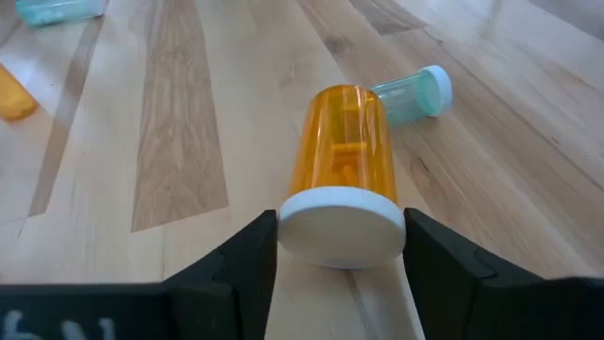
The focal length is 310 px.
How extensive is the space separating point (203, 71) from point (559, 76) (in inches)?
9.26

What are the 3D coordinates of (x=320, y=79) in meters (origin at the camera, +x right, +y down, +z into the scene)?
(0.009, -0.062, 0.203)

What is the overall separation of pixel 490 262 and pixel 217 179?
0.126 m

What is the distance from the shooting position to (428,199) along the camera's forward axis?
5.53 inches

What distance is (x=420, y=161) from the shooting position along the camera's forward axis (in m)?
0.154

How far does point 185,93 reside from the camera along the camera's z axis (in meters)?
0.205

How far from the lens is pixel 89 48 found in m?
0.255

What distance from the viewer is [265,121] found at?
7.14 inches

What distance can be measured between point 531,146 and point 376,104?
0.300 feet

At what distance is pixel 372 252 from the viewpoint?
0.106m

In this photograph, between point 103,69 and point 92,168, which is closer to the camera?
point 92,168

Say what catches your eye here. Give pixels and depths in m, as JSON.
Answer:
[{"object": "wide orange bottle", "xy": [341, 165], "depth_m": 0.103}]

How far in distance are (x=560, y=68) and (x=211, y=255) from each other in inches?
9.31

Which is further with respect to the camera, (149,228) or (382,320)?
(149,228)

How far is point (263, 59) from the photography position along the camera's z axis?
0.224 meters

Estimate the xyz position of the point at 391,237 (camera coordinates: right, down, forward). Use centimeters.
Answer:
(2.7, 2.1, 9.8)

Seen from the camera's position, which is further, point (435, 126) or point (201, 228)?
point (435, 126)

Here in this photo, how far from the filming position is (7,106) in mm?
195
